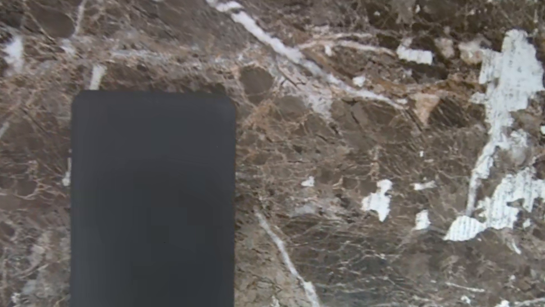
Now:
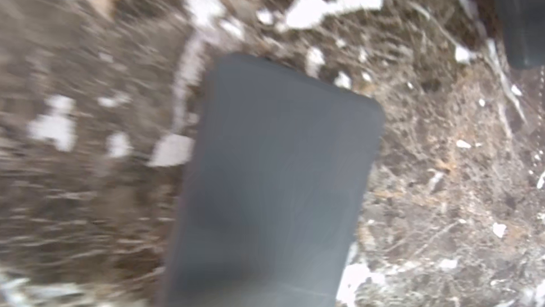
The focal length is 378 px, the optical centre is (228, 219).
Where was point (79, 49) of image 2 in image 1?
[402, 145]
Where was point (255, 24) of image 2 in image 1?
[537, 134]
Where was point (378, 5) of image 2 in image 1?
out of view
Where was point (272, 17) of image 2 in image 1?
out of view
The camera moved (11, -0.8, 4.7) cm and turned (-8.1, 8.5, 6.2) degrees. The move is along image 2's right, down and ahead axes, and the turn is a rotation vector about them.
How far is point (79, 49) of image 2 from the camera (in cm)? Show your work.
Same point in image 1: (402, 145)
Lens distortion: small, but non-square pixels can throw off triangulation
Depth ~ 14.3 cm
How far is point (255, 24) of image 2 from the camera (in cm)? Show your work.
Same point in image 1: (537, 134)
Lens distortion: small, but non-square pixels can throw off triangulation
Depth ~ 15.5 cm
